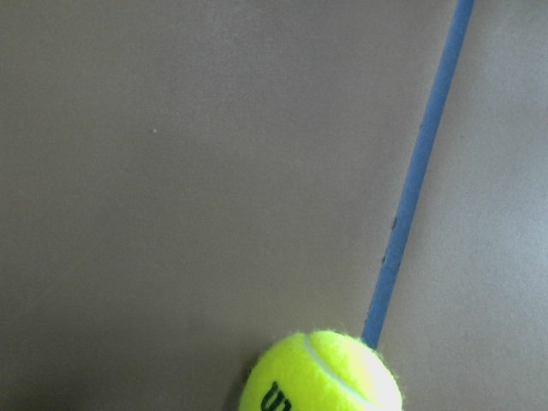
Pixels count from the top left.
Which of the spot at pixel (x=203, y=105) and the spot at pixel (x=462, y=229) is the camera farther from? the spot at pixel (x=462, y=229)
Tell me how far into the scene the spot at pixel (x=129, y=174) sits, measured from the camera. 7.1 inches
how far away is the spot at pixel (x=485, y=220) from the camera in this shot 8.9 inches
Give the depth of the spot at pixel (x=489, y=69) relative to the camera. 8.9 inches
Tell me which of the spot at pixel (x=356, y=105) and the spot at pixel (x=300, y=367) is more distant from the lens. the spot at pixel (x=356, y=105)
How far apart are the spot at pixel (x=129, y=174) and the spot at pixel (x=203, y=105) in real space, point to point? 1.9 inches
